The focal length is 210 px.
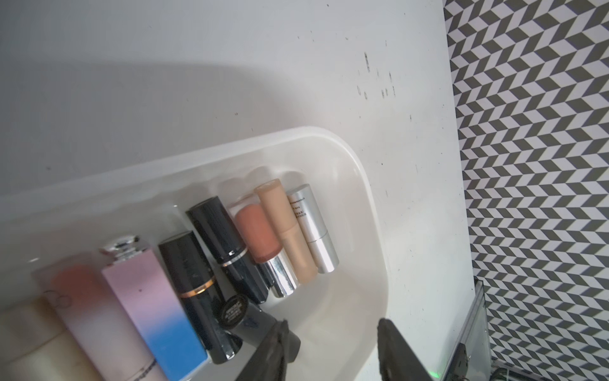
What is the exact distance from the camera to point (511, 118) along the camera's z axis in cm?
45.4

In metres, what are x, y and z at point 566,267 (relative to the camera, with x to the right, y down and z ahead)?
(0.543, 0.129, 0.474)

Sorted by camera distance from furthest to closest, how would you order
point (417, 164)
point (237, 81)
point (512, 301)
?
1. point (512, 301)
2. point (417, 164)
3. point (237, 81)

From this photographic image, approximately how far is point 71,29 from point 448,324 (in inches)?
24.08

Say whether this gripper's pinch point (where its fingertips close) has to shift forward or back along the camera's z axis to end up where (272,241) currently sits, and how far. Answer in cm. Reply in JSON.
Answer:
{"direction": "forward", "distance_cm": 6.8}

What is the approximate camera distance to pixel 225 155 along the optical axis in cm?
9.9

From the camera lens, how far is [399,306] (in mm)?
320

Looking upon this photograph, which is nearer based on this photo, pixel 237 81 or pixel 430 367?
pixel 237 81

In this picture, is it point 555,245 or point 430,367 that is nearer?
point 430,367

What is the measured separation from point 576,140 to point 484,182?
0.161m

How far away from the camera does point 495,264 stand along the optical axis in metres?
0.571

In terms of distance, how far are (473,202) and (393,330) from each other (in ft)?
1.951

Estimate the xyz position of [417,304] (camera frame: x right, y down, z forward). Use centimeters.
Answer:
(15.7, 15.5, 35.8)

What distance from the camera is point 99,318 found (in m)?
0.104

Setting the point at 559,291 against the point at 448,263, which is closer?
the point at 448,263

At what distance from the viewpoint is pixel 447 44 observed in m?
0.451

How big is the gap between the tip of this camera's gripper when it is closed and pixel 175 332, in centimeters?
9.1

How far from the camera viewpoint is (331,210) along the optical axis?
0.198 m

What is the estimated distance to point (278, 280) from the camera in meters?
0.167

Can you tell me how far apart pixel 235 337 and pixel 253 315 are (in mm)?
17

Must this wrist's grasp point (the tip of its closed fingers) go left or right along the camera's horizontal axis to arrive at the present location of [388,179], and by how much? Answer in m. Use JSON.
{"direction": "right", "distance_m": 0.092}

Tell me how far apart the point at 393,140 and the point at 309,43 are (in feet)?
0.542

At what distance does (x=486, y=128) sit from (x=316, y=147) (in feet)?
1.724

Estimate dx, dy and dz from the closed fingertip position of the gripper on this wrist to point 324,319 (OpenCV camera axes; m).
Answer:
(0.001, 0.051, 0.106)

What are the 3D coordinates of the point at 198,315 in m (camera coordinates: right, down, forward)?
(-0.078, 0.065, 0.132)

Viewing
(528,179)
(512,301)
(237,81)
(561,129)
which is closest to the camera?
(237,81)

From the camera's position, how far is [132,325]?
0.111m
